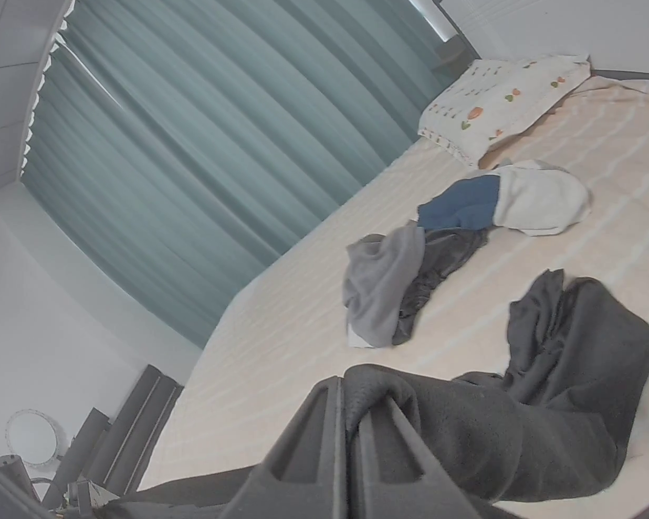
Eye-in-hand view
<question>Where along the depth axis is the surface at [493, 369], counting from the camera? A rough figure will do.</question>
<answer>About 30 cm.</answer>
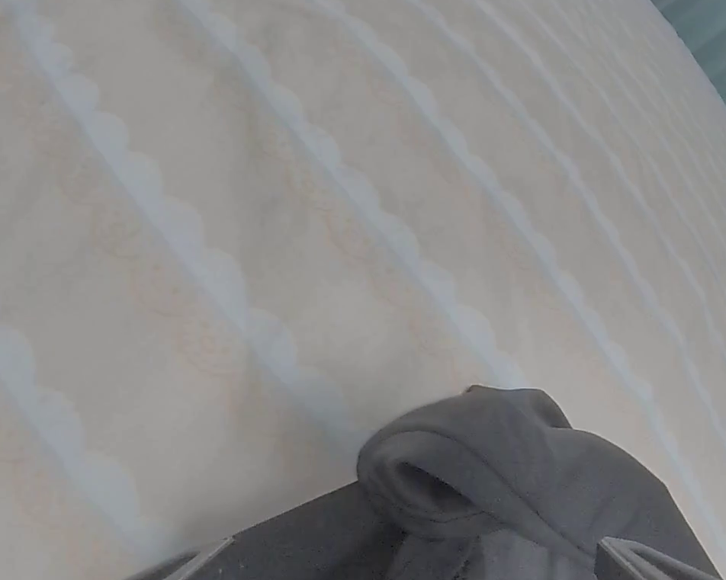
<question>Where along the depth axis is the surface at [674, 344], counting from the camera? A rough figure will do.</question>
<answer>About 24 cm.</answer>
